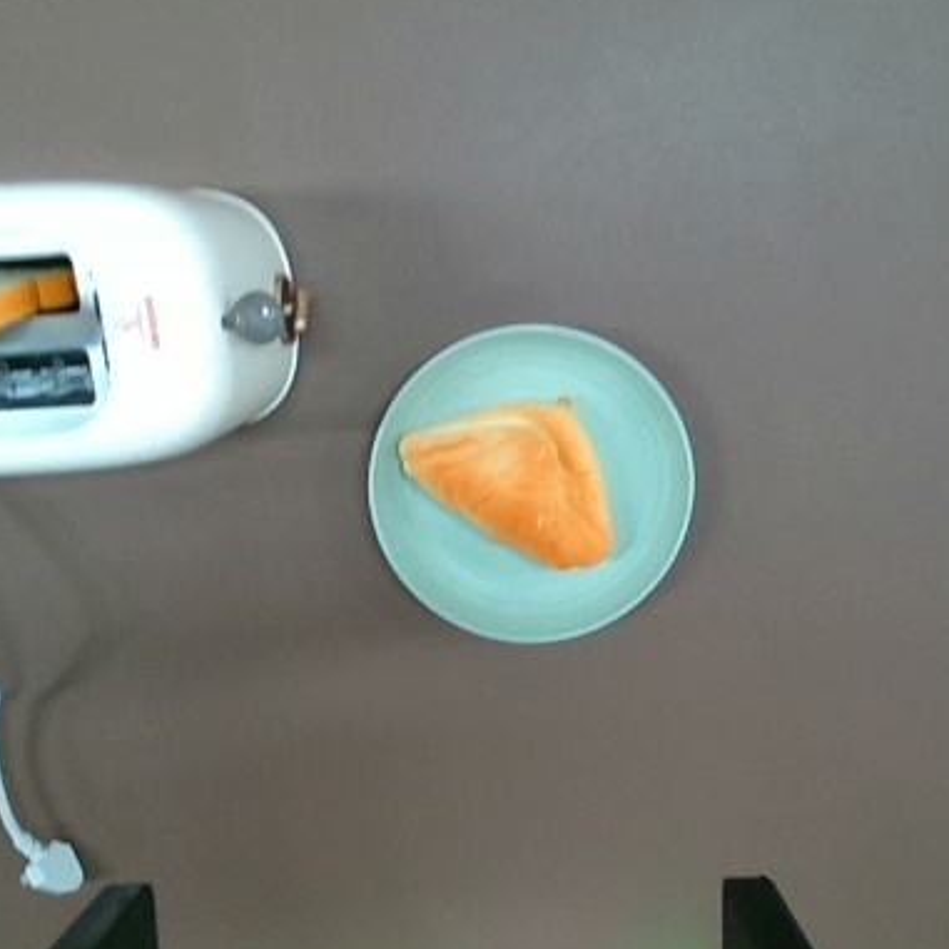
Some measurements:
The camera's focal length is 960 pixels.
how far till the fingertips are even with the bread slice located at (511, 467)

416 millimetres

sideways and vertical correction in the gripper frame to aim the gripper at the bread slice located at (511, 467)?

9 millimetres right, 45 millimetres up

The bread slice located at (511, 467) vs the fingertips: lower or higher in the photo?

higher

